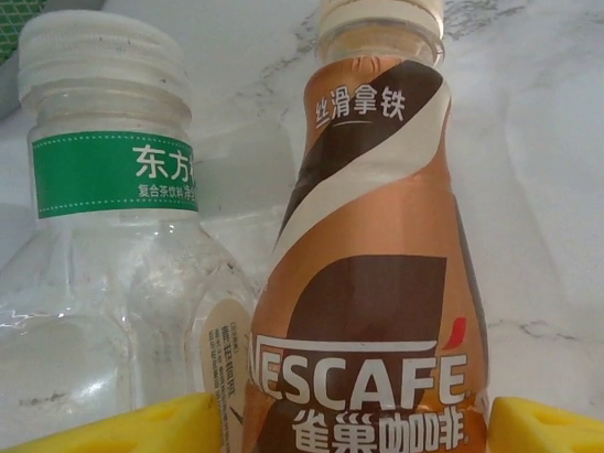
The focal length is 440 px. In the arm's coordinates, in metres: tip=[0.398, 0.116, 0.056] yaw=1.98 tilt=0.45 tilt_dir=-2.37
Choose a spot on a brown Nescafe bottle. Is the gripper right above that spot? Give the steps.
Brown Nescafe bottle: at (369, 313)
Spot straight below the gripper: (355, 417)
Gap right in the image ≈ 0.005 m
Gap up in the image ≈ 0.024 m
Image right, in the arm's axes = (cos(yaw), sin(yaw)) = (cos(1.98), sin(1.98)) = (-0.398, 0.917)
Image up, in the arm's axes = (-sin(yaw), cos(yaw)) = (-0.917, -0.398)
Move = gap right * image right + gap up * image up = 0.005 * (-0.398, 0.917) + 0.024 * (-0.917, -0.398) = (-0.024, -0.005) m
Target = tip + move = (0.398, 0.116) + (-0.024, -0.005) = (0.374, 0.111) m
Distance to move = sqrt((-0.024)^2 + (-0.005)^2) = 0.025 m
Lined up (within 0.02 m)? 0.025 >= 0.02, so no
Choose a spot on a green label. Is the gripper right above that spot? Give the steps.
Green label: at (88, 176)
Spot straight below the gripper: (355, 417)
Gap right in the image ≈ -0.062 m
Gap up in the image ≈ 0.053 m
Image right, in the arm's axes = (cos(yaw), sin(yaw)) = (cos(1.98), sin(1.98)) = (-0.398, 0.917)
Image up, in the arm's axes = (-sin(yaw), cos(yaw)) = (-0.917, -0.398)
Move = gap right * image right + gap up * image up = -0.062 * (-0.398, 0.917) + 0.053 * (-0.917, -0.398) = (-0.024, -0.078) m
Target = tip + move = (0.398, 0.116) + (-0.024, -0.078) = (0.374, 0.038) m
Distance to move = sqrt((-0.024)^2 + (-0.078)^2) = 0.082 m
Lined up (within 0.02 m)? 0.082 >= 0.02, so no
